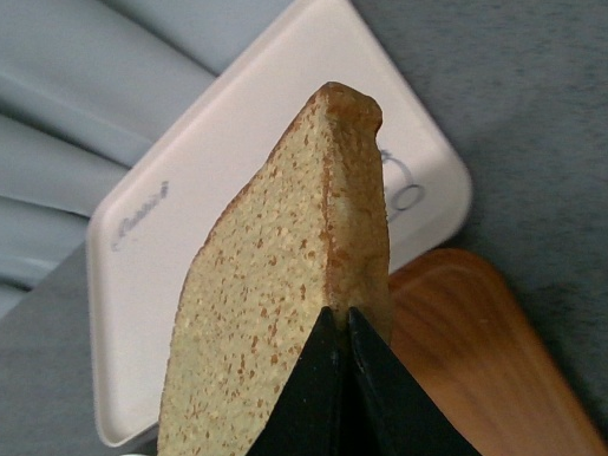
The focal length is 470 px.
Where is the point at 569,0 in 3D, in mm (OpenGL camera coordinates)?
(146, 125, -258)

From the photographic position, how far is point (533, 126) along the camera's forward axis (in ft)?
0.83

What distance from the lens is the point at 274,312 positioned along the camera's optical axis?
0.12 meters

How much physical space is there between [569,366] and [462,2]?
226 millimetres

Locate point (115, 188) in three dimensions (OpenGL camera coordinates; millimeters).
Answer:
(-206, 43, -504)

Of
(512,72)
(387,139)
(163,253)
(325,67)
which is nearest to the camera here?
(512,72)

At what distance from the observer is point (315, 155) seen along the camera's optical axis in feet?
0.40

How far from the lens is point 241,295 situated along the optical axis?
146 millimetres

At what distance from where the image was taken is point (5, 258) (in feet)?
1.83

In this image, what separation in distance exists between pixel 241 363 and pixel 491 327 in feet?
0.49

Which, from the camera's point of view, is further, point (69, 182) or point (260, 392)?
point (69, 182)

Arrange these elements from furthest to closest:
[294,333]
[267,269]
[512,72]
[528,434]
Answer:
[512,72]
[528,434]
[267,269]
[294,333]

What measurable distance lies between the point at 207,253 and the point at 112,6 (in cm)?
27.5

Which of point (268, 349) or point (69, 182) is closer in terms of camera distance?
point (268, 349)

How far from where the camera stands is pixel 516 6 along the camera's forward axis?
27.7cm

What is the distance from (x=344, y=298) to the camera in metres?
0.10

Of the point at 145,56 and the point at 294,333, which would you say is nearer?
the point at 294,333

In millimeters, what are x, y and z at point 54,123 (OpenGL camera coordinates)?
(-237, 99, -434)

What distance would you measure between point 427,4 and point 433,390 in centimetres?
24.9

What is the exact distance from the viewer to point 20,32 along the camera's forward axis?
0.34 m

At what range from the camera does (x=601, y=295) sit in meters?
0.21

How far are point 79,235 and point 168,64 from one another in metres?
0.26

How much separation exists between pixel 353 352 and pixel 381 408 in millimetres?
14
